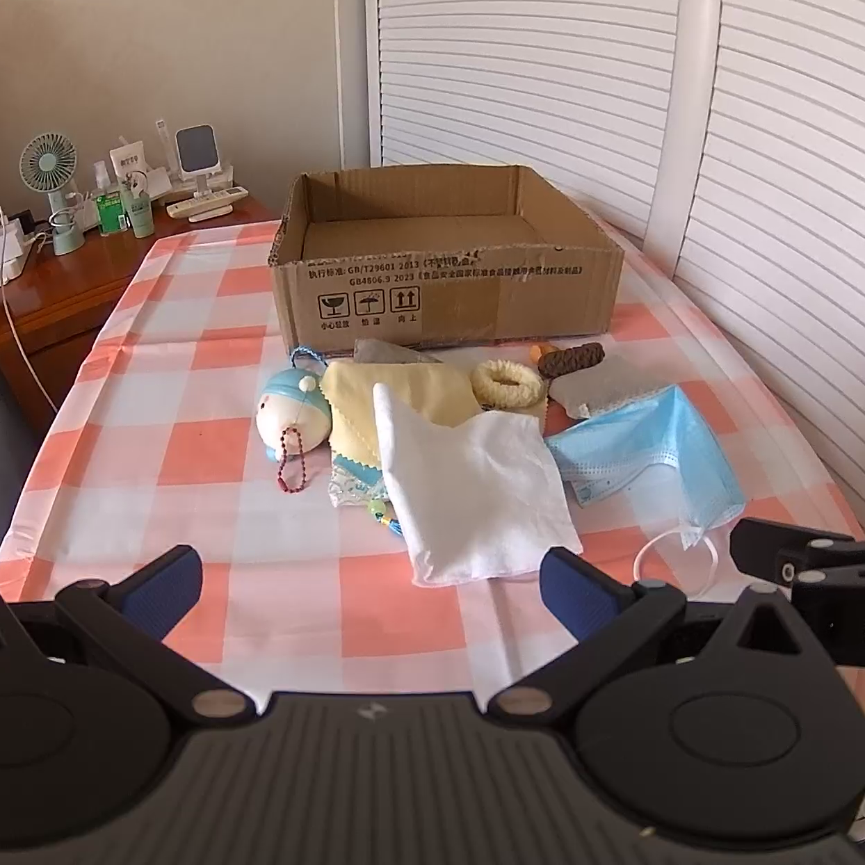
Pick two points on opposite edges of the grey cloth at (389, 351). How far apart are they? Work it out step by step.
Physical size ≈ 4.8 cm
Edges: (354, 350), (426, 354)
Size in pixels = √((426 − 354)² + (354 − 350)²) = 72 px
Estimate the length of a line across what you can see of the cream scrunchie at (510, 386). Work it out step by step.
Physical size ≈ 5.4 cm
Edges: (471, 372), (546, 403)
Size in pixels = √((546 − 471)² + (403 − 372)²) = 81 px
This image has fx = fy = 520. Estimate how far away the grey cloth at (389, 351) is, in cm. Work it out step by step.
Distance = focal length × physical size ÷ size in pixels = 520 × 4.8 ÷ 72 = 34.7 cm
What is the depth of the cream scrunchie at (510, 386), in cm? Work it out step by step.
Distance = focal length × physical size ÷ size in pixels = 520 × 5.4 ÷ 81 = 34.7 cm
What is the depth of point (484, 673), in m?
0.204
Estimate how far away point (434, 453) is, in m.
0.266
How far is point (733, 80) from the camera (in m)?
0.324
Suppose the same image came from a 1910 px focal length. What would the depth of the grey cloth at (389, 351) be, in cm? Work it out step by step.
Distance = focal length × physical size ÷ size in pixels = 1910 × 4.8 ÷ 72 = 127.3 cm
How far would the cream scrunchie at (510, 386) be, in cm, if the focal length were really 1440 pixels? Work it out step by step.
Distance = focal length × physical size ÷ size in pixels = 1440 × 5.4 ÷ 81 = 96.0 cm
